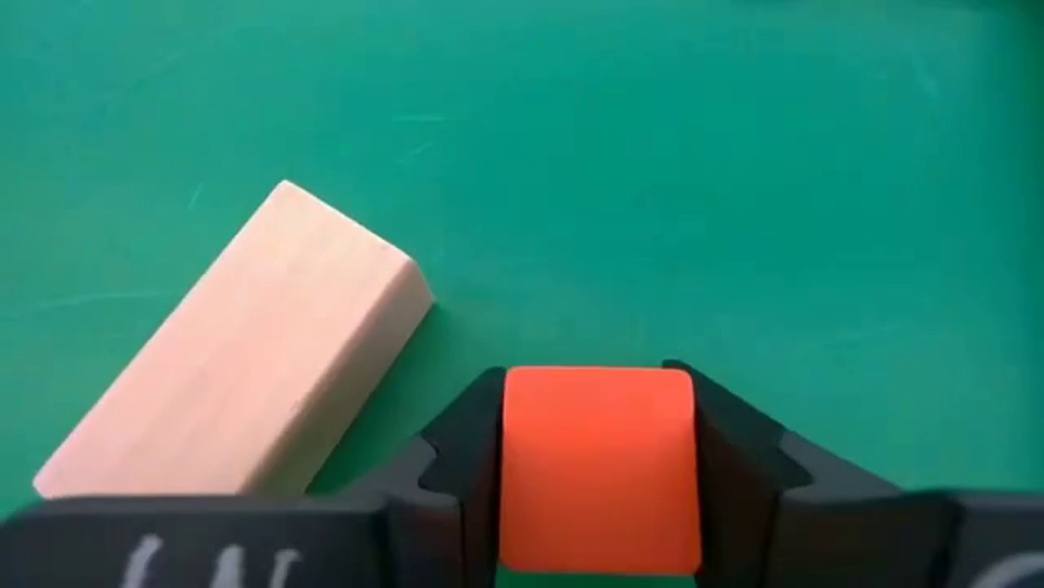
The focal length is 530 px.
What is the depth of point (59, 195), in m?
0.12
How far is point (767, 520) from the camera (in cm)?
6.2
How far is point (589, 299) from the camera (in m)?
0.11
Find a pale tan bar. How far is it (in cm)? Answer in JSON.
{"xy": [229, 368], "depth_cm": 8.1}
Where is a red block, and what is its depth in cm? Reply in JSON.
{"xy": [599, 466], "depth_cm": 8.0}
